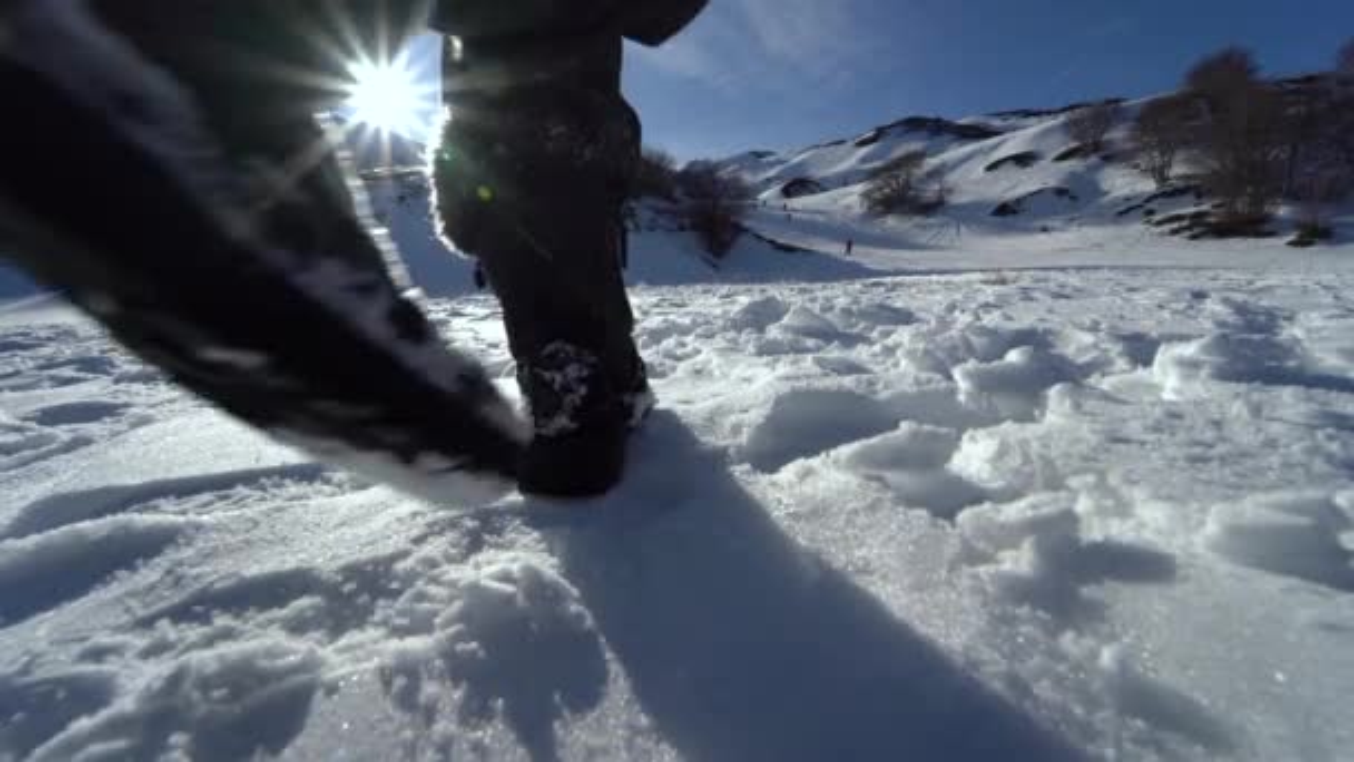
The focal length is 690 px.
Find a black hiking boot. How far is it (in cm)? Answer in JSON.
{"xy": [573, 426], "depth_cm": 99.9}
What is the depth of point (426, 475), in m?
1.002
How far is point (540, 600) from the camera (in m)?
0.794
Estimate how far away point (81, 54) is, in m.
0.665
